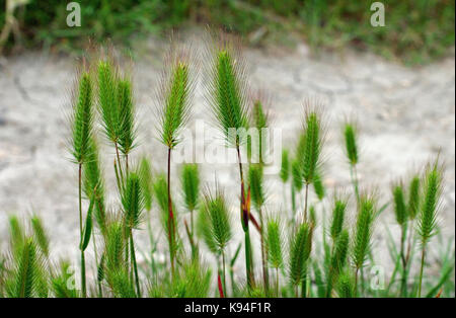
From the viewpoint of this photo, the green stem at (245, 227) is 27 in away.
